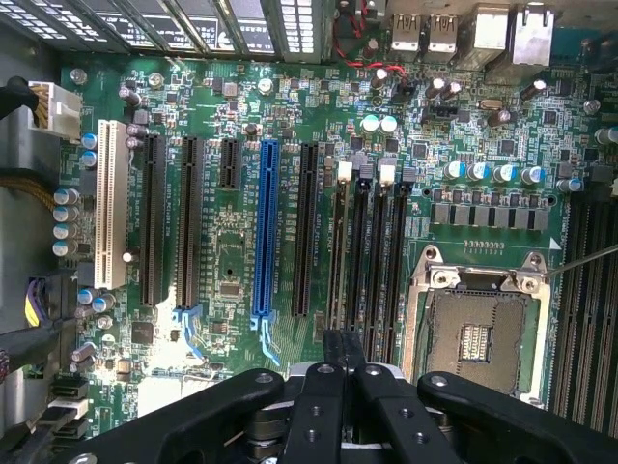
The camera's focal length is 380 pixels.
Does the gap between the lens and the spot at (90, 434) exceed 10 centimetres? yes
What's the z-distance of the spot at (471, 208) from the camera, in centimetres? 19.5 centimetres
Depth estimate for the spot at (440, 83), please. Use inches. 7.3 inches
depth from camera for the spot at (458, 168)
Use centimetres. 19.1 centimetres
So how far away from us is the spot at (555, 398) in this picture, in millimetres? 206 millimetres
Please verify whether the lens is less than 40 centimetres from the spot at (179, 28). yes
